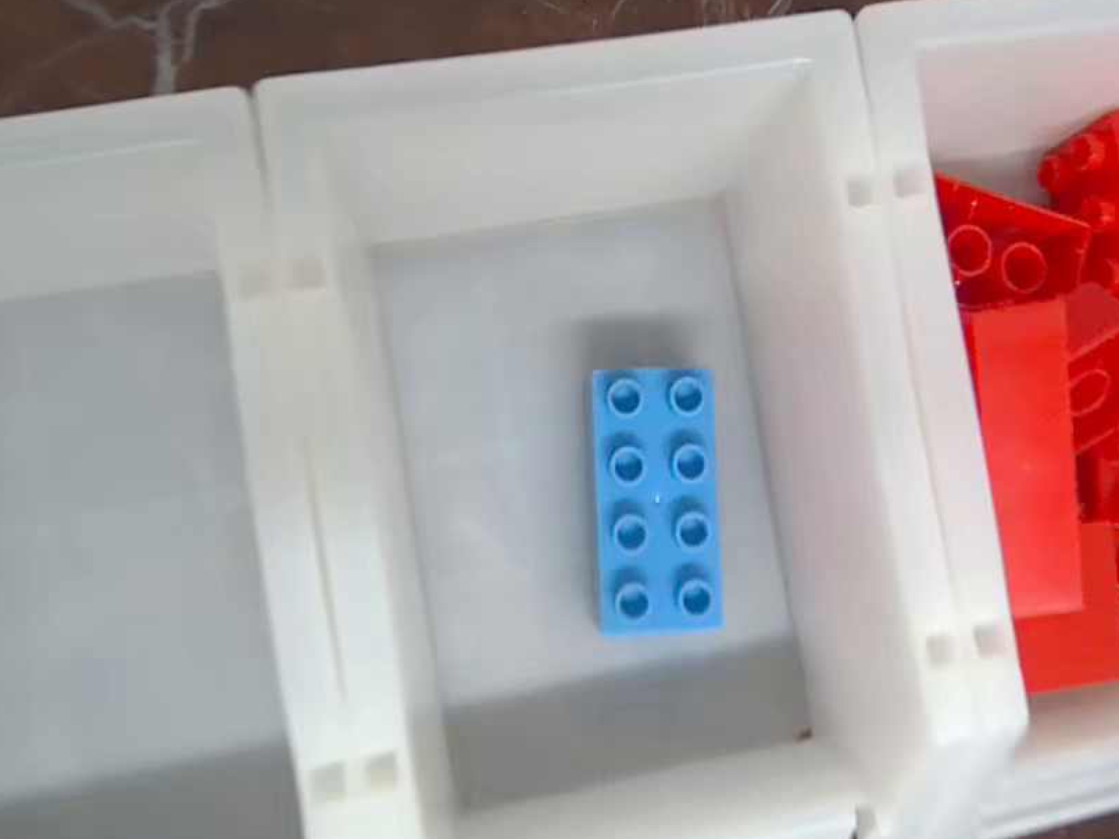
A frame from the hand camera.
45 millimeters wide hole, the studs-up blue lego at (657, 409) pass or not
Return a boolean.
true
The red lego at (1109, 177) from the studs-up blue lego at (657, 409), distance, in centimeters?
13.6 centimeters
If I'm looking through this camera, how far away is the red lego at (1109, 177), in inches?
9.9 inches
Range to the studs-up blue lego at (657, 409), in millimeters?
240 millimeters
